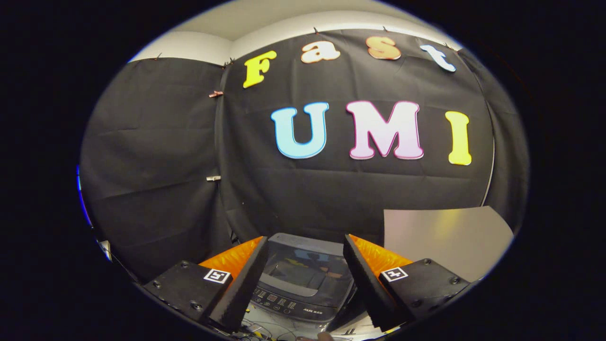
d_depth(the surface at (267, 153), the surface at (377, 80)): 32 cm
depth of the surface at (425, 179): 57 cm
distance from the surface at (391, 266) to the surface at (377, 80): 82 cm
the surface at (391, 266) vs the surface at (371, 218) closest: the surface at (391, 266)
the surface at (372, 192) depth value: 69 cm
